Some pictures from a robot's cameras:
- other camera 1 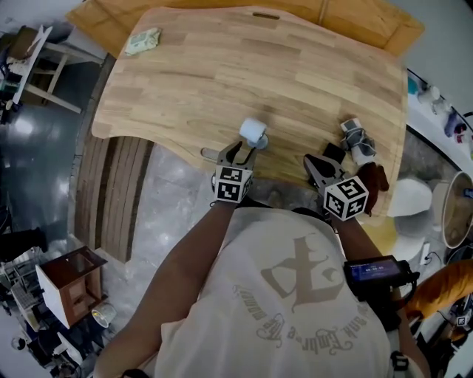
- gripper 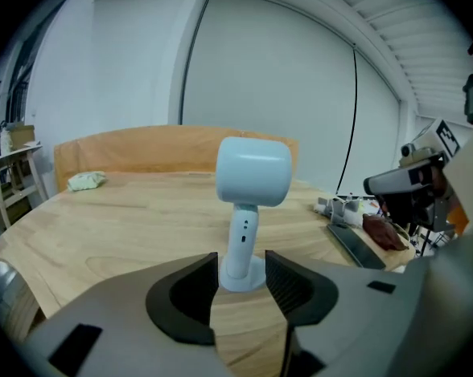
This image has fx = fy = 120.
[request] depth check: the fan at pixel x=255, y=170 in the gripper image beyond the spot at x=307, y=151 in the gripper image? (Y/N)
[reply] N
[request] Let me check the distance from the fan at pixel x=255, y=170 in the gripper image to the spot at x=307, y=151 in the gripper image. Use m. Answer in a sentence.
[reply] The direct distance between the fan at pixel x=255, y=170 in the gripper image and the spot at x=307, y=151 in the gripper image works out to 1.194 m.
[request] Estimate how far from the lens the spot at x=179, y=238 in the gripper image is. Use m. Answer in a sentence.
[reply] The camera depth at the spot at x=179, y=238 in the gripper image is 0.210 m.
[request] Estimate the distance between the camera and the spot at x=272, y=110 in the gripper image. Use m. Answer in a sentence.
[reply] From the lens, the spot at x=272, y=110 in the gripper image is about 0.865 m away.
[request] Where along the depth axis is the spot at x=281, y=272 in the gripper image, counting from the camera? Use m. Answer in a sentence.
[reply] The z-distance from the camera to the spot at x=281, y=272 in the gripper image is 0.062 m.
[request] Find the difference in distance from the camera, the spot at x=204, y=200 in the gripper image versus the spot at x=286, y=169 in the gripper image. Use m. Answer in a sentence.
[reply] Taking the spot at x=286, y=169 in the gripper image as the reference, the spot at x=204, y=200 in the gripper image is farther away by 0.292 m.
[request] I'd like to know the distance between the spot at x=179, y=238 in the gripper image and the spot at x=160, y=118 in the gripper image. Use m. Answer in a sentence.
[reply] A straight line from the spot at x=179, y=238 in the gripper image to the spot at x=160, y=118 in the gripper image would be 0.726 m long.
